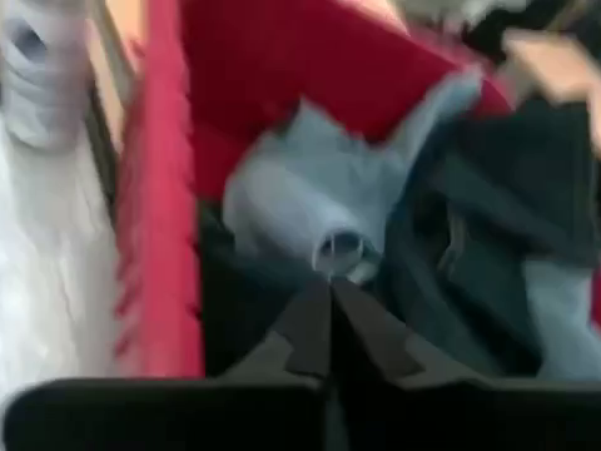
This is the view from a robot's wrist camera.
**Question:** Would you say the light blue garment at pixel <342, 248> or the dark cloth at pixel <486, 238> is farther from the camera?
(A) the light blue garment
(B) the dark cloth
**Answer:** (B) the dark cloth

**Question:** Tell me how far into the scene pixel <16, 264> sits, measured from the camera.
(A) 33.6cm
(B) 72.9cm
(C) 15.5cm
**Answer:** (A) 33.6cm

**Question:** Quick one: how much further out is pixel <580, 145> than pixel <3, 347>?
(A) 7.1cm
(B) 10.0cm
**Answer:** (A) 7.1cm

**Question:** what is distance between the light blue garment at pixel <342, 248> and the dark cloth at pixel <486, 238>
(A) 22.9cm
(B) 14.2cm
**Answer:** (B) 14.2cm

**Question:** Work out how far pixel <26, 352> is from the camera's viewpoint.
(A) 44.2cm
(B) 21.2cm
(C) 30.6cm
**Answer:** (C) 30.6cm

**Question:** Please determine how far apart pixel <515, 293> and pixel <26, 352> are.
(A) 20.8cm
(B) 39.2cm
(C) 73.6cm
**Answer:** (B) 39.2cm

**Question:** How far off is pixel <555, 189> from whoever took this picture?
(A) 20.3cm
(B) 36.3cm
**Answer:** (B) 36.3cm

